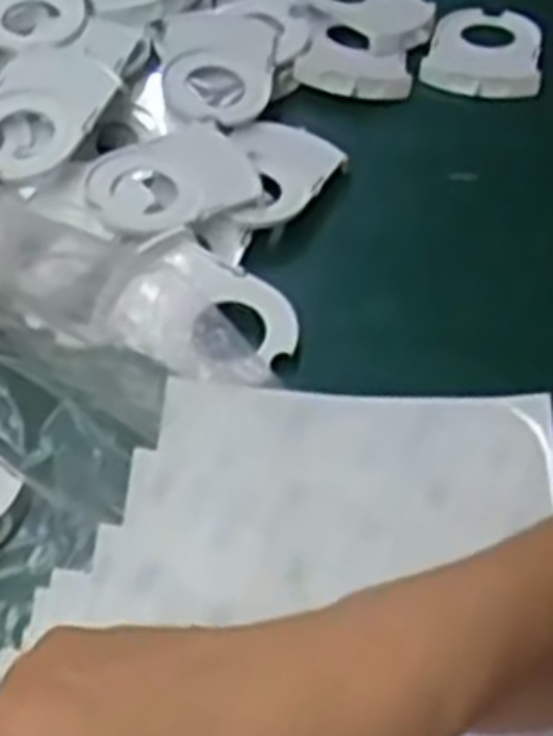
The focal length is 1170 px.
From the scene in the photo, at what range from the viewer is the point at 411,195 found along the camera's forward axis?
0.536 m

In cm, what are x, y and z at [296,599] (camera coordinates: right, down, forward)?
(0.6, 7.2, 38.0)

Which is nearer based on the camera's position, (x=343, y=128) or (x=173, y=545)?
(x=173, y=545)

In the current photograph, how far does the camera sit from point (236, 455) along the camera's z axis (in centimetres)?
40.9

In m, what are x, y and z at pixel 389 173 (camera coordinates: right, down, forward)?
(0.053, -0.090, 0.544)

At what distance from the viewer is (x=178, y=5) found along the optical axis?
0.579 m

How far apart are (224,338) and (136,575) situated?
94mm

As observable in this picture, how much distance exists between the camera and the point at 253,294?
47.6 cm

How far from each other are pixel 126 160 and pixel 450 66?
0.600 feet

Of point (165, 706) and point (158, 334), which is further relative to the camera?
point (158, 334)

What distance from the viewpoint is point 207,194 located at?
50.8 cm

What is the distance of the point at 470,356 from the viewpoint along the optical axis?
18.69 inches

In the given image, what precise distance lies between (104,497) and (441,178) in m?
0.230

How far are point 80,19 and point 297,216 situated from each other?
15.5cm

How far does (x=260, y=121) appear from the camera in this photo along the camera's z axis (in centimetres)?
54.5

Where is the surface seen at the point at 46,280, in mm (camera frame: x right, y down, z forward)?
(-89, -34, 449)

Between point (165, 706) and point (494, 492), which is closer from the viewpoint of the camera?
point (165, 706)

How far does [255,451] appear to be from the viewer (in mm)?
410

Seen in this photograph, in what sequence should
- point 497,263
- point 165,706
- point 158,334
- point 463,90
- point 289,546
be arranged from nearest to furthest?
point 165,706, point 289,546, point 158,334, point 497,263, point 463,90

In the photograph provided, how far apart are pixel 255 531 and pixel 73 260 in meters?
0.125

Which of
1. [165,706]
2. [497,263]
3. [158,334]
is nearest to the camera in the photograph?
[165,706]

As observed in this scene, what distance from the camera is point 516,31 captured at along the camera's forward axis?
61.0 centimetres

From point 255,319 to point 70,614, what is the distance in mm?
142
